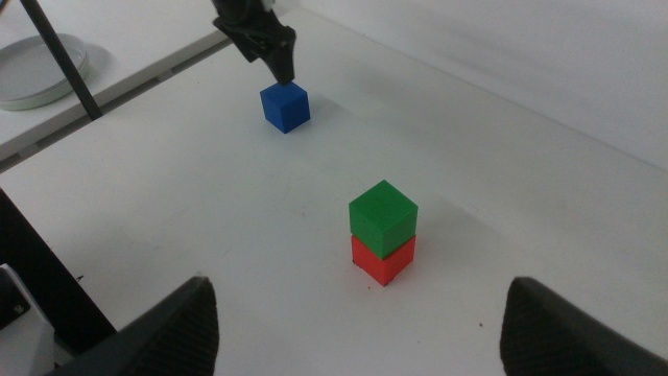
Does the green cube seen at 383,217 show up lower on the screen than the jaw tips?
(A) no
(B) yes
(A) no
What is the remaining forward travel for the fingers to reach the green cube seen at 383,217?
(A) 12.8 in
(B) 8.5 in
(A) 12.8 in
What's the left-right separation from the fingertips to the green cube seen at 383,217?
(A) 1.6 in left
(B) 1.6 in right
(B) 1.6 in right
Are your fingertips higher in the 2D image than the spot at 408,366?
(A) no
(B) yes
(B) yes
